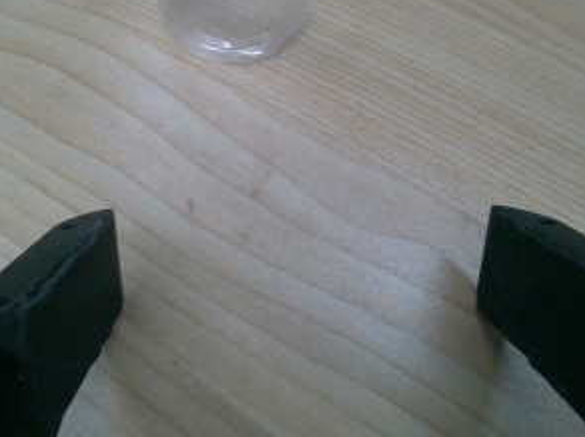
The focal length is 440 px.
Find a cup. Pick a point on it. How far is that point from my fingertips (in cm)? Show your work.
Where the fingertips would meet: pixel (295, 222), depth ≈ 11.2 cm
Cup: pixel (234, 0), depth ≈ 14.9 cm
Forward = object depth − fingertip depth = 14.9 − 11.2 = 3.7 cm
Right of the fingertips ≈ -1.8 cm
Down from the fingertips ≈ -7.4 cm
Distance = √(forward² + right² + down²) = √(3.7² + (-1.8)² + (-7.4)²) = 8.5 cm
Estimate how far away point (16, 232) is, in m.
0.108
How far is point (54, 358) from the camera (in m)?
0.061
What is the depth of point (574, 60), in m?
0.137
